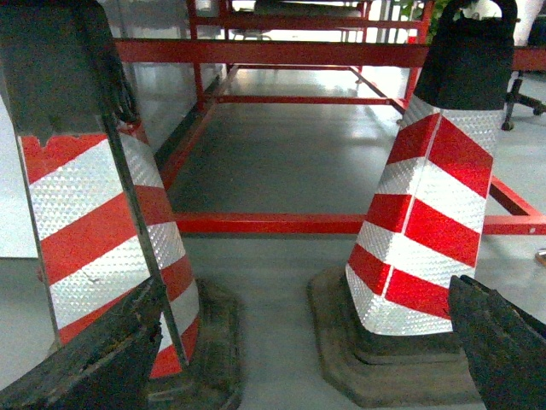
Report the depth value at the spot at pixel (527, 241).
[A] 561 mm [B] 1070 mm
[B] 1070 mm
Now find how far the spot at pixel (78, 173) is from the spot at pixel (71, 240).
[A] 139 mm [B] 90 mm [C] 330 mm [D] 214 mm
[B] 90 mm
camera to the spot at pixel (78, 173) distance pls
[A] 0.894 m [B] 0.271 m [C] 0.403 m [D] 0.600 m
[C] 0.403 m
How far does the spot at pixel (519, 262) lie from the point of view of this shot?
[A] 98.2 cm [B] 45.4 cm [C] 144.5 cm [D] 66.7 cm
[A] 98.2 cm
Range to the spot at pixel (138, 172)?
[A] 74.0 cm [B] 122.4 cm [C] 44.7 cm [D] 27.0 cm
[C] 44.7 cm
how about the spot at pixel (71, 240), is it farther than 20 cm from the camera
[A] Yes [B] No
[A] Yes
